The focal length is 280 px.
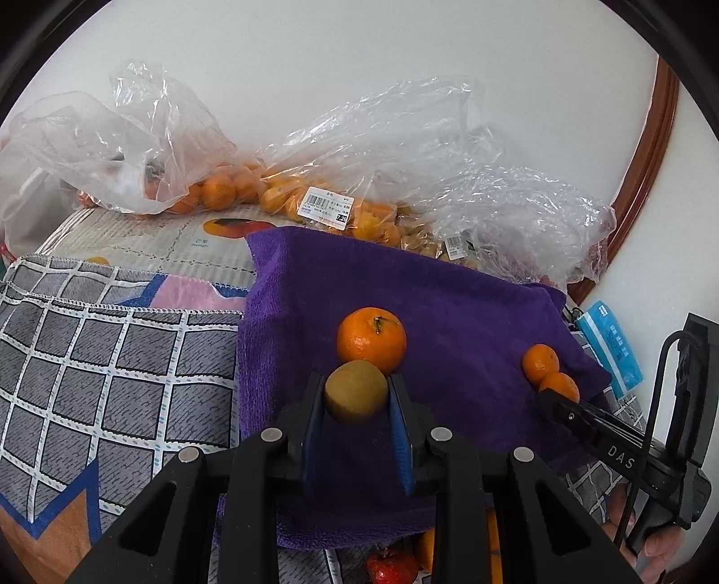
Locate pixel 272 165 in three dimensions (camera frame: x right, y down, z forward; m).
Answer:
(-0.093, -0.165, 0.268)

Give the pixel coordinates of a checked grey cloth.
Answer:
[113, 359]

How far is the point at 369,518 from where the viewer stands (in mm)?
86

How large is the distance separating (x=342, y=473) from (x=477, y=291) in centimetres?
22.8

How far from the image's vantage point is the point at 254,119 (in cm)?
27.2

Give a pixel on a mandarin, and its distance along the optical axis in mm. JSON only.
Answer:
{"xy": [371, 339], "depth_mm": 151}

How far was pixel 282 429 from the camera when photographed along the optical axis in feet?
0.261

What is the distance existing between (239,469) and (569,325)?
46.2cm

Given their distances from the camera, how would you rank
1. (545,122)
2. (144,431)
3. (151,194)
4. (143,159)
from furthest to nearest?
1. (545,122)
2. (151,194)
3. (143,159)
4. (144,431)

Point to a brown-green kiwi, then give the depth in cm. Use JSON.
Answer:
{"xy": [355, 391], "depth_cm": 10.5}

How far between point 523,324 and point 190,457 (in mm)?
333

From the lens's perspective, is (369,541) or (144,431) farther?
(144,431)

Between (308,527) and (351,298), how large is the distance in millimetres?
162

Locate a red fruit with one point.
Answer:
(391, 566)

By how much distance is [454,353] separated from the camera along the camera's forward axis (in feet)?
0.698

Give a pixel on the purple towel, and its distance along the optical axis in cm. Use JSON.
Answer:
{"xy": [450, 314], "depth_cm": 25.0}

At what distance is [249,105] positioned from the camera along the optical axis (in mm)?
258

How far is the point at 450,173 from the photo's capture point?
300 millimetres

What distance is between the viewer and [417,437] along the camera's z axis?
0.077 metres

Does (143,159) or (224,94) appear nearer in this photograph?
(143,159)

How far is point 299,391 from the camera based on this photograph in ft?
0.413

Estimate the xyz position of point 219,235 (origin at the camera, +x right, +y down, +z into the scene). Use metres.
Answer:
(-0.125, -0.071, 0.227)
